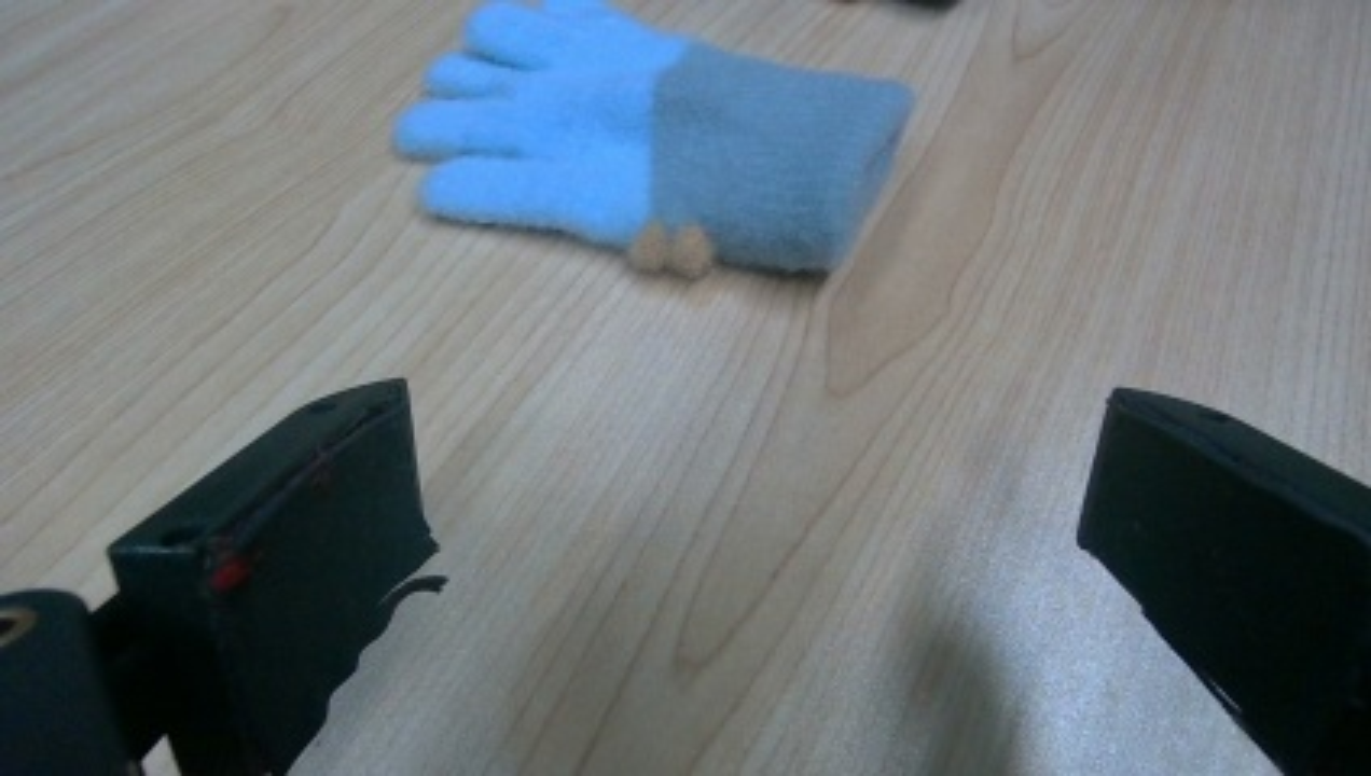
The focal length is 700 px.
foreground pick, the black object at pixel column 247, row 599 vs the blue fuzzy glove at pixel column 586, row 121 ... The black object
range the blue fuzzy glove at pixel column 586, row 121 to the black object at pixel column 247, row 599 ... 13.6 cm
